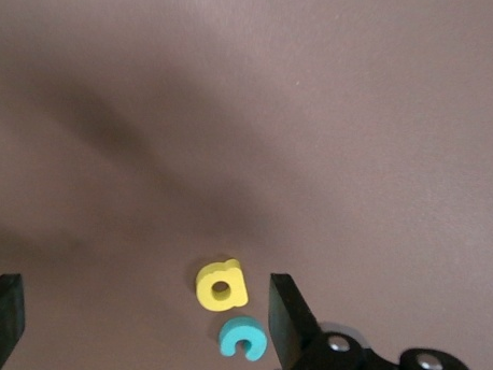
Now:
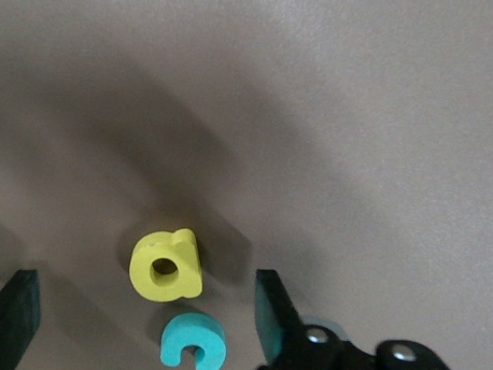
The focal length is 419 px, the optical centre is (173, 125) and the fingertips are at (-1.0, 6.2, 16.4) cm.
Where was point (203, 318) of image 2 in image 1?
[249, 320]
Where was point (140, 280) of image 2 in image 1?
[204, 298]
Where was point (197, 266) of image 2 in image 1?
[243, 284]
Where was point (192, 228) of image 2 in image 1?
[236, 256]
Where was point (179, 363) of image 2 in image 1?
[234, 353]
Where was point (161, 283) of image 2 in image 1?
[219, 298]
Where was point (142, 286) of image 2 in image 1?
[206, 302]
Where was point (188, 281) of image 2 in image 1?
[238, 295]
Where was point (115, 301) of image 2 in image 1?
[188, 313]
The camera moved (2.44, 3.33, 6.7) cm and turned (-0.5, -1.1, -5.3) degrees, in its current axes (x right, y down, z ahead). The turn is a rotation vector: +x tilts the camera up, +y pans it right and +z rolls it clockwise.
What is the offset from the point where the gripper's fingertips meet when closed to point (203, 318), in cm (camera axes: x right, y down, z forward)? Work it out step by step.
Same point in image 1: (249, 320)
Lens distortion: small
Without the rotation = (249, 320) rotated by (0.5, 1.1, 5.3) degrees = (239, 323)
Parallax in x = 239 − 203 = 36 px
Pixels from centre = 239 − 173 = 66 px
Depth = (focal length × move right − pixels from centre × move ahead) / parallax = (419 × 2.44 − 66 × 6.7) / 36 = (1022.36 − 442.2) / 36 = 580.16 / 36 = 16.1 cm
Right of the camera = (x − centre x) × depth / focal length = (203 − 173) × 16.1 / 419 = 1.2 cm
Down from the camera = (y − centre y) × depth / focal length = (318 − 125) × 16.1 / 419 = 7.4 cm
From the fingertips = (right, down, depth) − fingertips = (1.2, 7.4, 16.1) − (-1.0, 6.2, 16.4) = (2.2, 1.2, -0.3) cm
Between the fingers? maybe
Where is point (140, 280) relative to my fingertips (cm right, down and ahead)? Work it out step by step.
Same point in image 1: (204, 298)
Lens distortion: small
Without the rotation = (204, 298) rotated by (0.5, 1.1, 5.3) degrees = (196, 296)
Parallax in x = 196 − 140 = 56 px
Pixels from centre = 196 − 173 = 23 px
Depth = (focal length × move right − pixels from centre × move ahead) / parallax = (419 × 2.44 − 23 × 6.7) / 56 = (1022.36 − 154.1) / 56 = 868.26 / 56 = 15.5 cm
Right of the camera = (x − centre x) × depth / focal length = (140 − 173) × 15.5 / 419 = -1.2 cm
Down from the camera = (y − centre y) × depth / focal length = (280 − 125) × 15.5 / 419 = 5.7 cm
From the fingertips = (right, down, depth) − fingertips = (-1.2, 5.7, 15.5) − (-1.0, 6.2, 16.4) = (-0.2, -0.5, -0.9) cm
Between the fingers? yes
